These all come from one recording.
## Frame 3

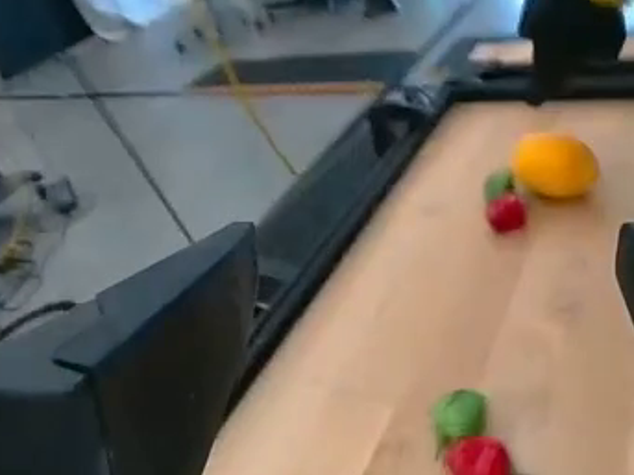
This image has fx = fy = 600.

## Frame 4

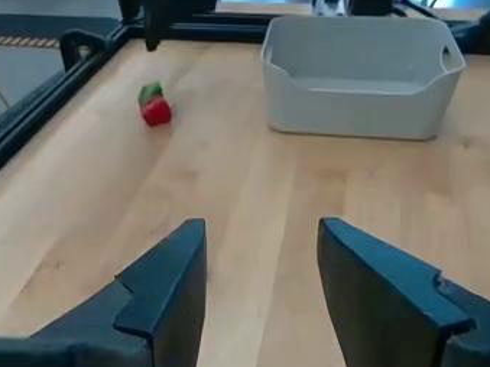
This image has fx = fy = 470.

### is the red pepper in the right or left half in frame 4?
left

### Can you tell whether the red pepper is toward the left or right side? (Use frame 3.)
right

